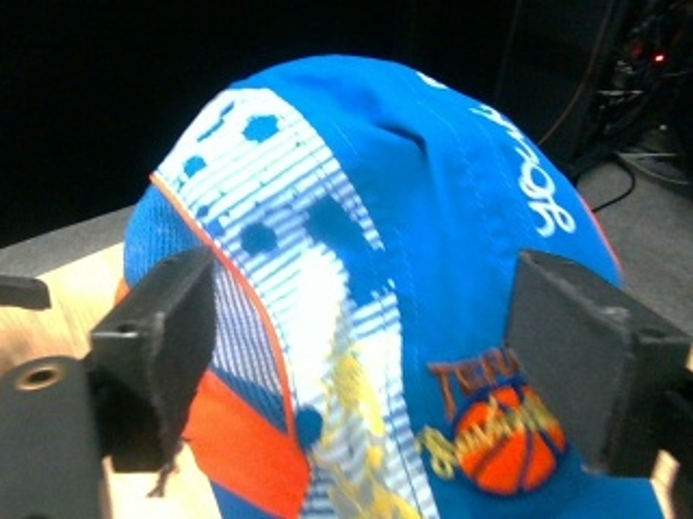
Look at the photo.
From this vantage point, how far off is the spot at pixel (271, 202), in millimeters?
About 131 mm from the camera.
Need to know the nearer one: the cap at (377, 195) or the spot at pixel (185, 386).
The spot at pixel (185, 386), it seems.
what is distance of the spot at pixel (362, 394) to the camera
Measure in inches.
5.0 in, roughly.
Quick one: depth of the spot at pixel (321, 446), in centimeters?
11.9 cm from the camera.
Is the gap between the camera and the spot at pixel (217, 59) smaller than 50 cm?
No
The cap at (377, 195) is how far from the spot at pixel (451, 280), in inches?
They're about 1.2 in apart.
